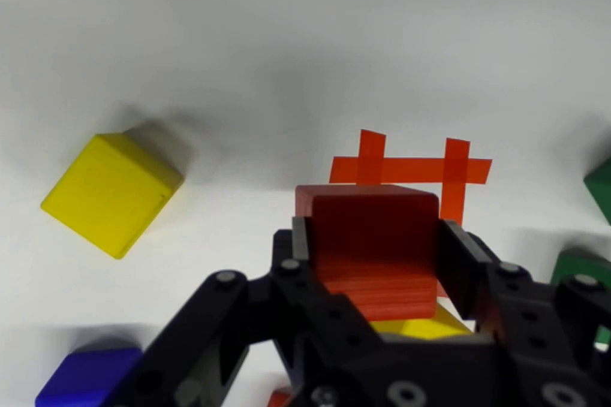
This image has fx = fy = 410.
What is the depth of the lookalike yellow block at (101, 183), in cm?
20.7
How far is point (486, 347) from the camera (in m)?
0.090
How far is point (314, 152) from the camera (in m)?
0.278
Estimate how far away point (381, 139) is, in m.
0.284
